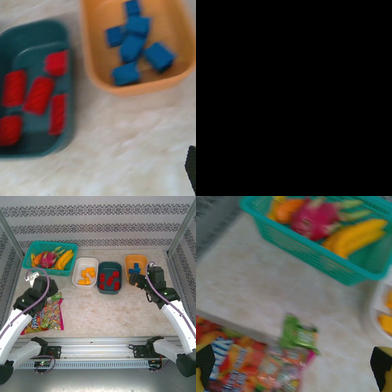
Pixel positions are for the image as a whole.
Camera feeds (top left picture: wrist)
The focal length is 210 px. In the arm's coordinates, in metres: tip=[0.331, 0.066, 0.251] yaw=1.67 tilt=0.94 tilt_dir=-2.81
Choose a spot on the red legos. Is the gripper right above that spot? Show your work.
Red legos: at (37, 95)
Going straight down, the gripper lands at: (136, 171)
Offset right in the image ≈ -0.160 m
Offset up in the image ≈ 0.128 m
Image right, in the arm's axes = (cos(yaw), sin(yaw)) = (cos(1.67), sin(1.67)) = (-0.099, 0.995)
Image up, in the arm's axes = (-sin(yaw), cos(yaw)) = (-0.995, -0.099)
Move = offset right * image right + offset up * image up = -0.160 * (-0.099, 0.995) + 0.128 * (-0.995, -0.099) = (-0.112, -0.172) m
Goal = tip + move = (0.331, 0.066) + (-0.112, -0.172) = (0.219, -0.106) m
Length of the move = sqrt((-0.112)^2 + (-0.172)^2) = 0.205 m
Lined up (within 0.02 m)? 0.205 >= 0.02, so no
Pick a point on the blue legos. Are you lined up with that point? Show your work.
Blue legos: at (135, 45)
Going straight down, the gripper lands at: (136, 171)
Offset right in the image ≈ 0.022 m
Offset up in the image ≈ 0.193 m
Image right, in the arm's axes = (cos(yaw), sin(yaw)) = (cos(1.67), sin(1.67)) = (-0.099, 0.995)
Image up, in the arm's axes = (-sin(yaw), cos(yaw)) = (-0.995, -0.099)
Move = offset right * image right + offset up * image up = 0.022 * (-0.099, 0.995) + 0.193 * (-0.995, -0.099) = (-0.194, 0.003) m
Goal = tip + move = (0.331, 0.066) + (-0.194, 0.003) = (0.137, 0.069) m
Length of the move = sqrt((-0.194)^2 + 0.003^2) = 0.194 m
Lined up (within 0.02 m)? 0.194 >= 0.02, so no
